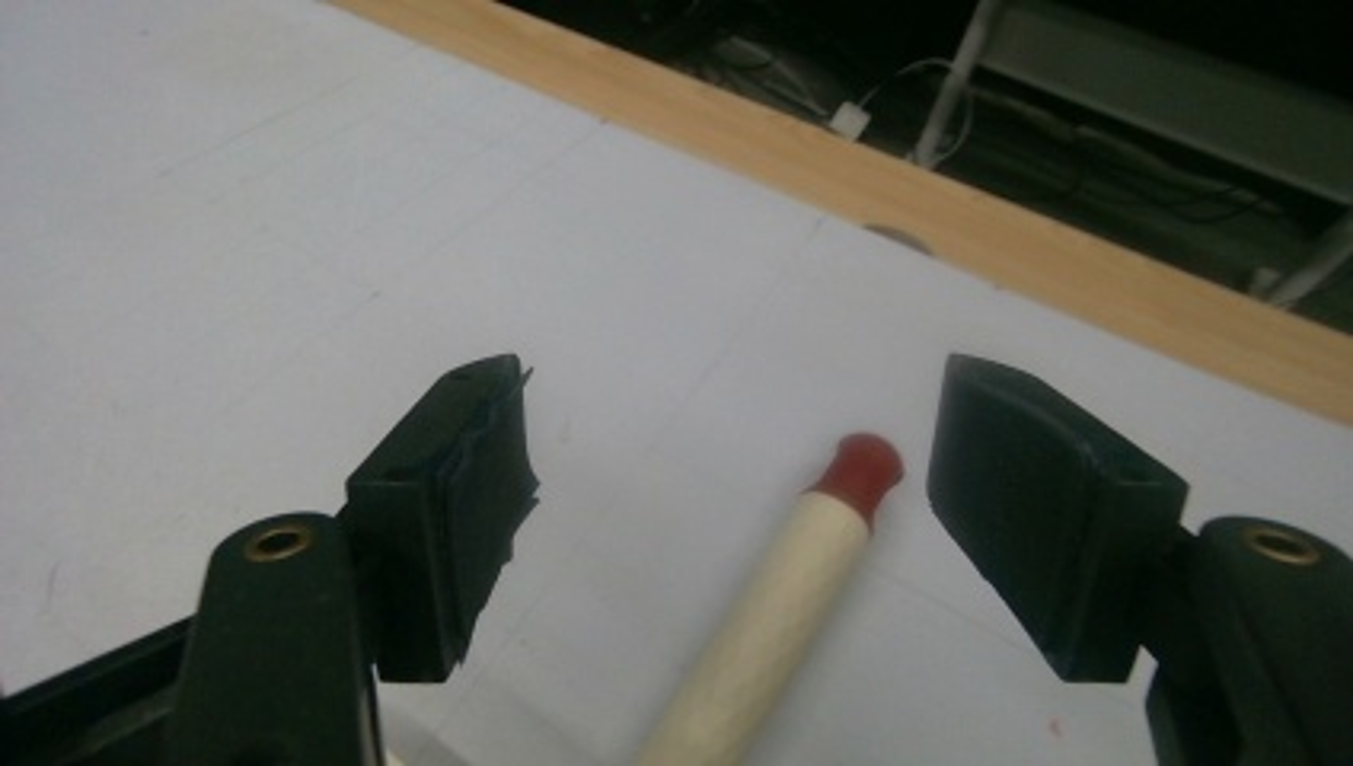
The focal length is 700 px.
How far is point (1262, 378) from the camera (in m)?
0.296
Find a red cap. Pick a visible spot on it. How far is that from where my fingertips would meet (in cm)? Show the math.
Where the fingertips would meet: pixel (730, 423), depth ≈ 11.2 cm
Red cap: pixel (866, 470), depth ≈ 20.1 cm
Forward = object depth - fingertip depth = 20.1 - 11.2 = 8.9 cm
Right of the fingertips ≈ 4.6 cm
Down from the fingertips ≈ 1.9 cm
Straight-line distance = sqrt(forward^2 + right^2 + down^2) = sqrt(8.9^2 + 4.6^2 + 1.9^2) = 10.2 cm
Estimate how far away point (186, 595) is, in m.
0.182
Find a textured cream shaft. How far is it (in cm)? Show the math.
Position in the image: (719, 706)
Edge pixels: (724, 622), (795, 666)
Size in the image = sqrt((795 - 724)^2 + (666 - 622)^2) = 84 px
Actual size ≈ 2.0 cm
Distance = focal length * actual size / size in the image = 700 * 2.0 / 84 = 16.7 cm
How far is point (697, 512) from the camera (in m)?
0.213
